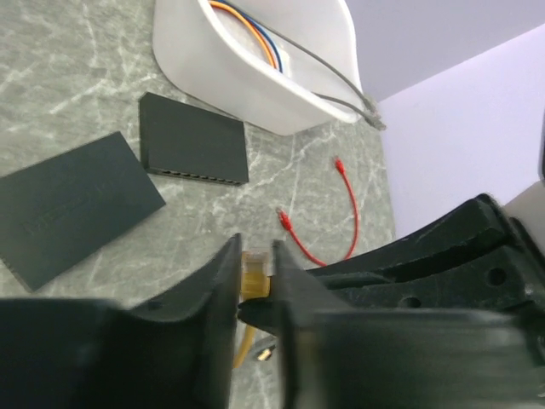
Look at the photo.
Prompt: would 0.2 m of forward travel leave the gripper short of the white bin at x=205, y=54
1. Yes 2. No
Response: 1. Yes

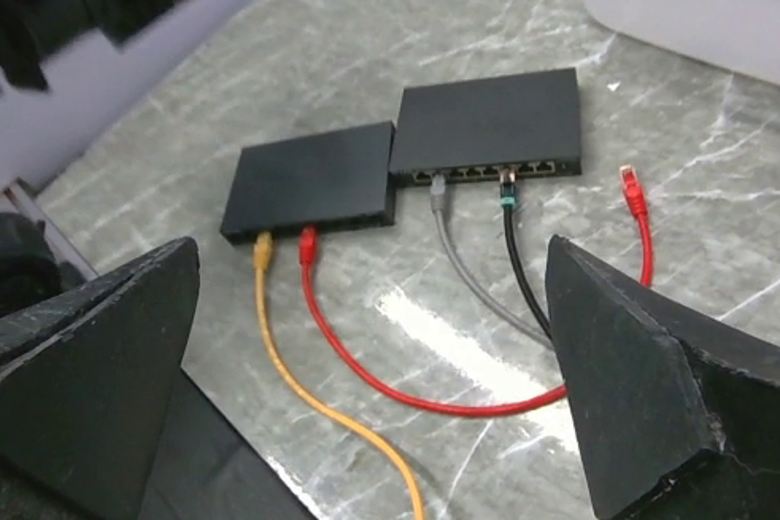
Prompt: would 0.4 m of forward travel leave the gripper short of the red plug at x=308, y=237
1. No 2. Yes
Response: 1. No

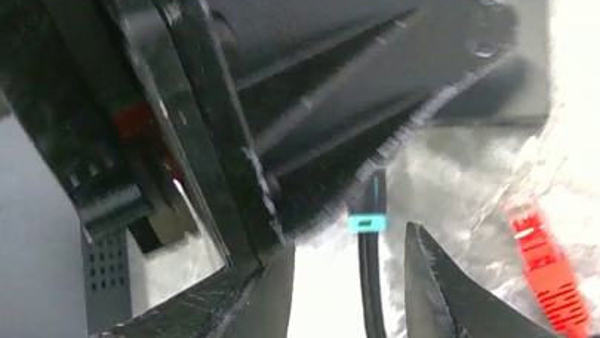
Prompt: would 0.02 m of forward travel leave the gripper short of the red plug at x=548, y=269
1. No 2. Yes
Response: 1. No

